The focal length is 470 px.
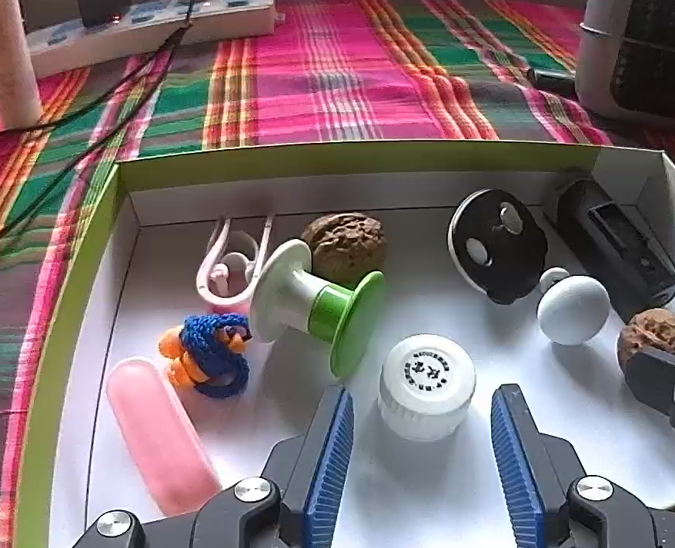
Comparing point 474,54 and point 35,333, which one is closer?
point 35,333

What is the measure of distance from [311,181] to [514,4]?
16.41 inches

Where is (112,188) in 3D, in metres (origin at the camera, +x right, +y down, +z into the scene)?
(-0.086, -0.032, 0.164)

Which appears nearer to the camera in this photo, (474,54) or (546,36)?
(474,54)

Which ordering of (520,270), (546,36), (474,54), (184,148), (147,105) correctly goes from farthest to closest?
(546,36)
(474,54)
(147,105)
(184,148)
(520,270)

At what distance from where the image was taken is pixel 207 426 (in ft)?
0.448

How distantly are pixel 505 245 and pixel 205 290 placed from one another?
102 millimetres

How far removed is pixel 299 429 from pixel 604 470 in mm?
95

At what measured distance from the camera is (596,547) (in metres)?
0.060

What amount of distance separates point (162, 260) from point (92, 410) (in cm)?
6.7

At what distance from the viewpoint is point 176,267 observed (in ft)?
0.586

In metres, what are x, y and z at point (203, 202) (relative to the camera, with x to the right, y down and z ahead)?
(-0.055, -0.029, 0.186)

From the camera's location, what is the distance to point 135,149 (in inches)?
9.26

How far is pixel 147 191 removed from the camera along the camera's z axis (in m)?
0.180

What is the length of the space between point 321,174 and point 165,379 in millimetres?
99

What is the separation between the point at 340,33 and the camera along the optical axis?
346mm

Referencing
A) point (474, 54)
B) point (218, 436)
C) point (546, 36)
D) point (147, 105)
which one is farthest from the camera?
point (546, 36)

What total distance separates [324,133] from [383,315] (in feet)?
0.388

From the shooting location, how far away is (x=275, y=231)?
18.7cm

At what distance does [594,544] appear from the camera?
0.199 feet

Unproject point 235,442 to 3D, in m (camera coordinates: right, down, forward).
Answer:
(-0.032, 0.049, 0.133)

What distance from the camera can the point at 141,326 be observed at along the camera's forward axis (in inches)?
6.31
